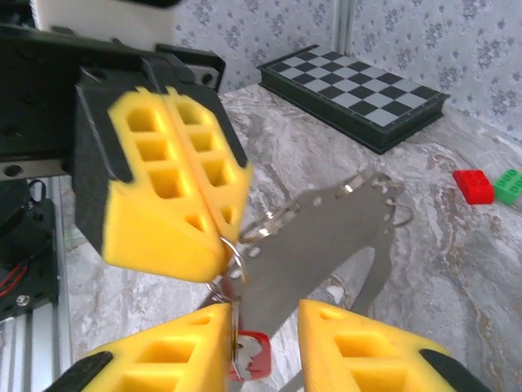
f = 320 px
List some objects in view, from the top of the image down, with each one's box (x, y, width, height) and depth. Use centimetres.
black checkered chessboard: [259, 46, 189, 107], 55.9 cm
red toy brick: [453, 170, 41, 34], 44.2 cm

